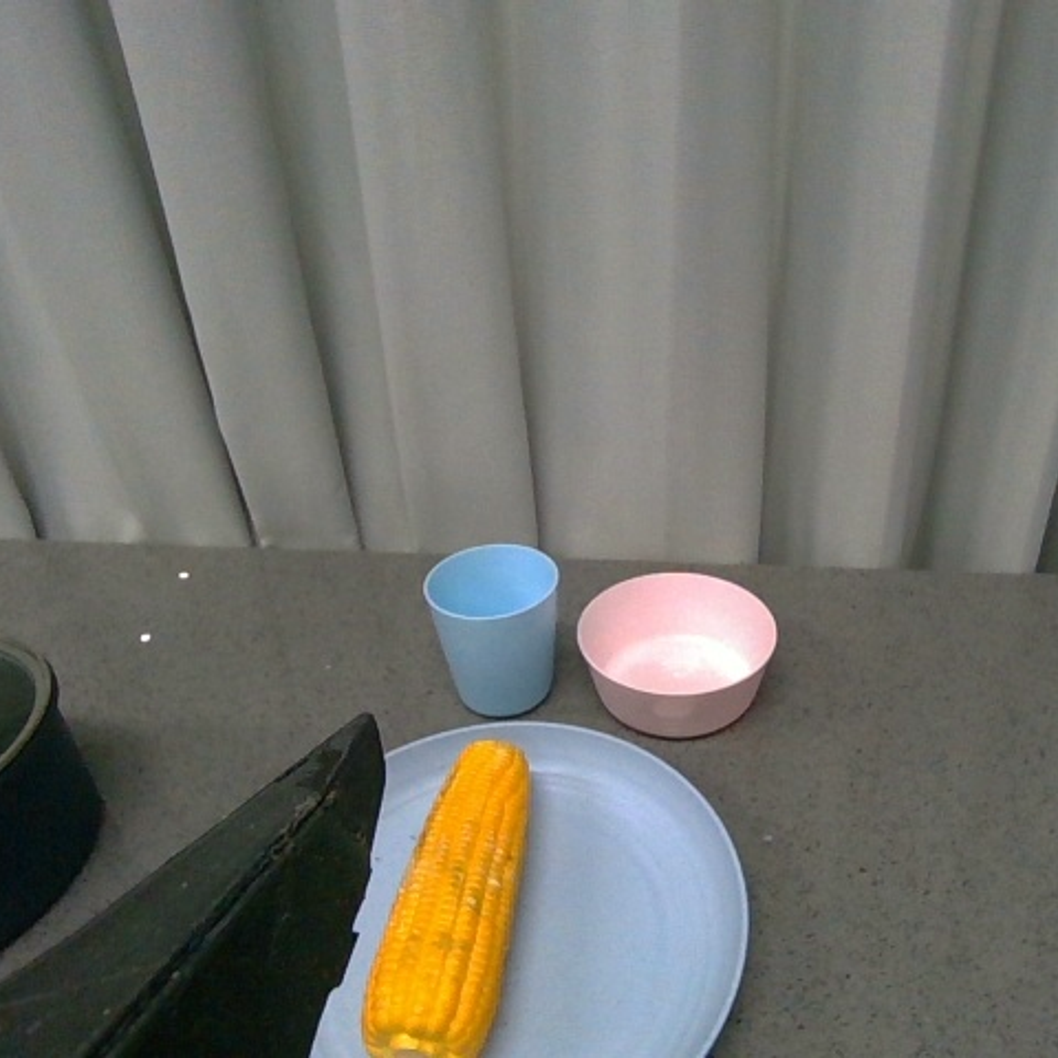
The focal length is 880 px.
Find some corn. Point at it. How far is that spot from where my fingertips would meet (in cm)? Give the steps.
Where the fingertips would meet: pixel (722, 737), depth ~ 10.0 cm
Corn: pixel (450, 893), depth ~ 36.2 cm
Ahead = object depth - fingertip depth = 36.2 - 10.0 = 26.2 cm
Right of the fingertips ~ -9.2 cm
Down from the fingertips ~ 12.4 cm
Total distance = sqrt(ahead**2 + right**2 + down**2) = sqrt(26.2**2 + (-9.2)**2 + 12.4**2) = 30.4 cm
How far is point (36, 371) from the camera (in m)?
0.638
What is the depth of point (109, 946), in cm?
6.5
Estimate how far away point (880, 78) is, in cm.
50.9
